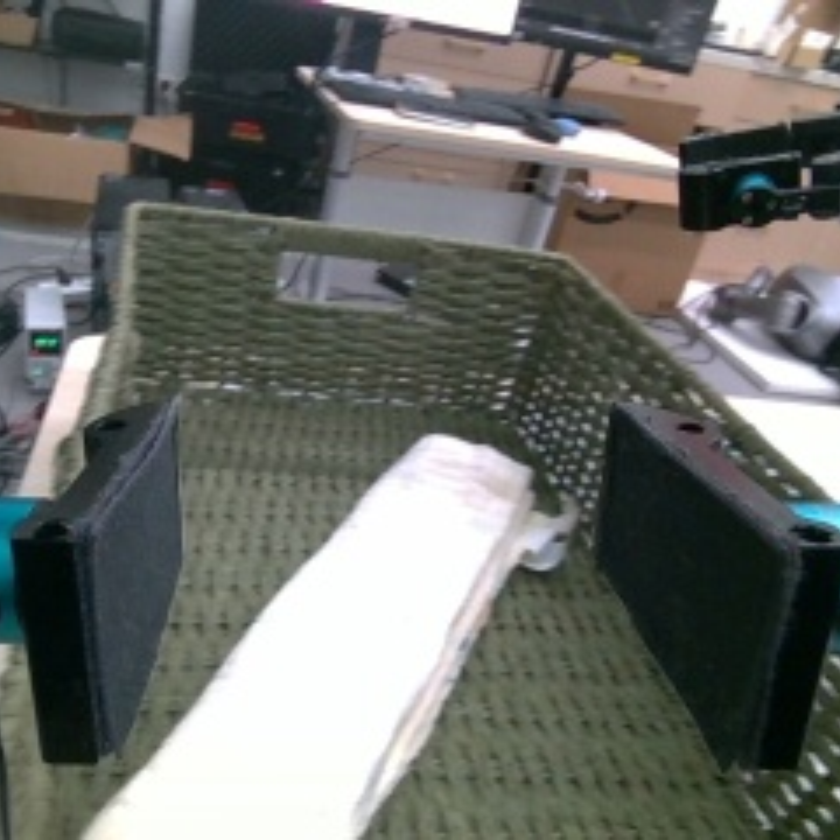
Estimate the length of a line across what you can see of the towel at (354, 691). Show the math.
Real span ≈ 7.6 cm
Endpoints: (261, 617), (422, 746)
Apparent span = sqrt((422 - 261)^2 + (746 - 617)^2) = 206 px
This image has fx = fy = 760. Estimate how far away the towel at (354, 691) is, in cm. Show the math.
Depth = focal length * real span / apparent span = 760 * 7.6 / 206 = 28.0 cm
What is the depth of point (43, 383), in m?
1.645
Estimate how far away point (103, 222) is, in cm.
158.6
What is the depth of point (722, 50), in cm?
266.6
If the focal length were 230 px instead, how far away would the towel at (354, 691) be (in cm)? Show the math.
Depth = focal length * real span / apparent span = 230 * 7.6 / 206 = 8.5 cm
